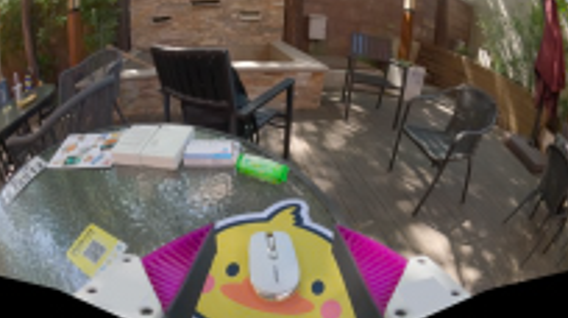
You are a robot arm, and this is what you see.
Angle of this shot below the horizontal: 35°
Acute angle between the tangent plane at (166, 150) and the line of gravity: 87°
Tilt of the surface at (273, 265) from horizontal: 6°
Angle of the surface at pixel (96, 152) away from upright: 89°
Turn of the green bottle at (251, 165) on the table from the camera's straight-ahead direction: 75°
